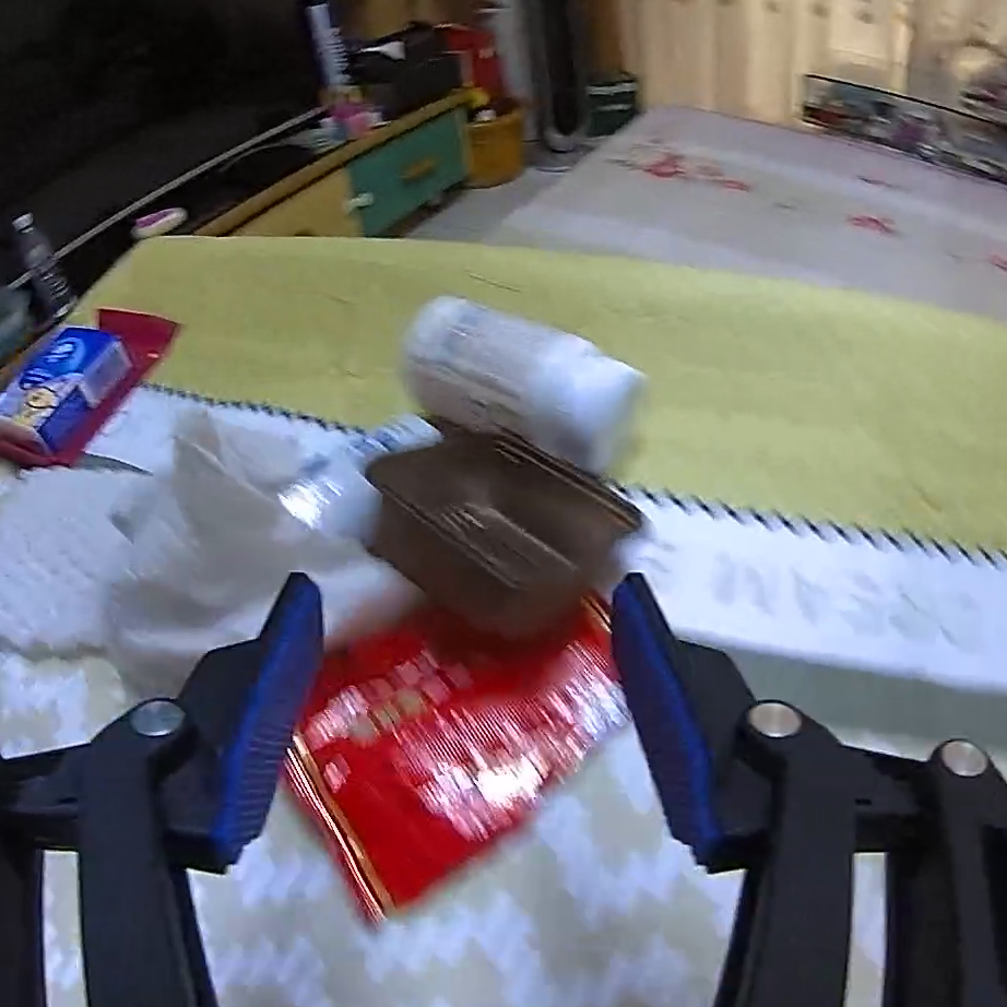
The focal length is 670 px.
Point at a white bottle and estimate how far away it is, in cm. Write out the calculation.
Location: (519, 380)
Edges: (403, 342), (633, 422)
Size in the image = sqrt((633 - 403)**2 + (422 - 342)**2) = 244 px
True size ~ 9.6 cm
Depth = focal length * true size / size in the image = 670 * 9.6 / 244 = 26.4 cm
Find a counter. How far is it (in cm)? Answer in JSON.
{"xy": [578, 964], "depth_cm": 12.8}
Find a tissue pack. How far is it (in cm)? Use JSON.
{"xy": [60, 380], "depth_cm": 30.6}
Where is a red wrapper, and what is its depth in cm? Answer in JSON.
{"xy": [457, 757], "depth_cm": 16.9}
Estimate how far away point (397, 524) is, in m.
0.185
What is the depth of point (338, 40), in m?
1.705
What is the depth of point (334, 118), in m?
1.769
